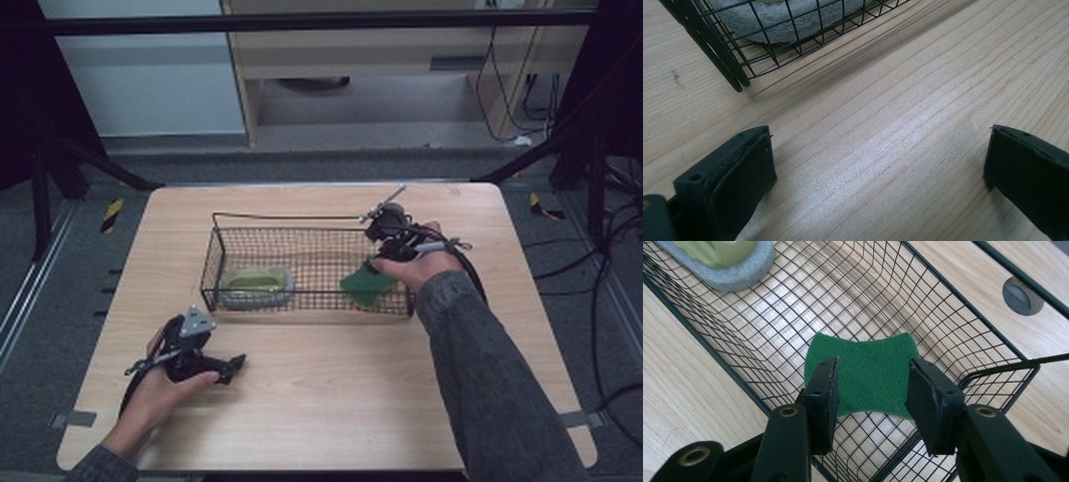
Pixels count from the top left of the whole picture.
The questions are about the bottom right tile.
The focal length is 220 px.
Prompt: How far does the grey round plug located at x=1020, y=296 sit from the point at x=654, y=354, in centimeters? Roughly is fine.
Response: Around 40 centimeters.

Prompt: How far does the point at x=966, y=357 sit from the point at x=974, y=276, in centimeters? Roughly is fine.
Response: Around 10 centimeters.

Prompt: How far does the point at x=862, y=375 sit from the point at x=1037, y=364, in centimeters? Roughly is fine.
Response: Around 12 centimeters.

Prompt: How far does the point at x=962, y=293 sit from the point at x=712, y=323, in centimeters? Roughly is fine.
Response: Around 26 centimeters.

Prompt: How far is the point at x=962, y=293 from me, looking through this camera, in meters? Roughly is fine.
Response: Depth: 0.24 meters.

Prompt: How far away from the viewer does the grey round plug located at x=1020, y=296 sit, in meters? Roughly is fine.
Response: 0.26 meters or so.

